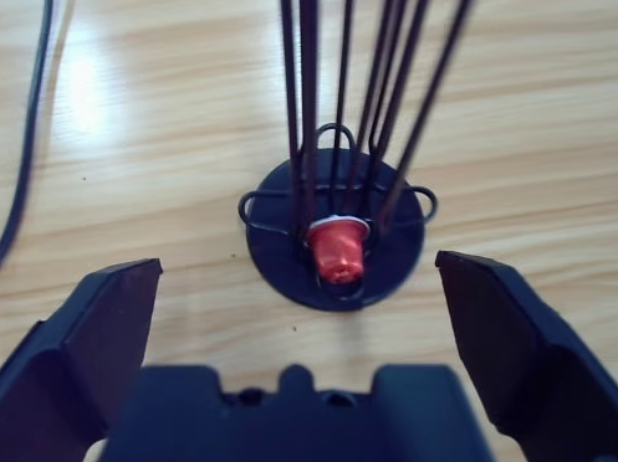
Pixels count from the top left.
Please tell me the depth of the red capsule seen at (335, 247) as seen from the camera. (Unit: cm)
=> 18.6
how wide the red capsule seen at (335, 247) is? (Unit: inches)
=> 1.1
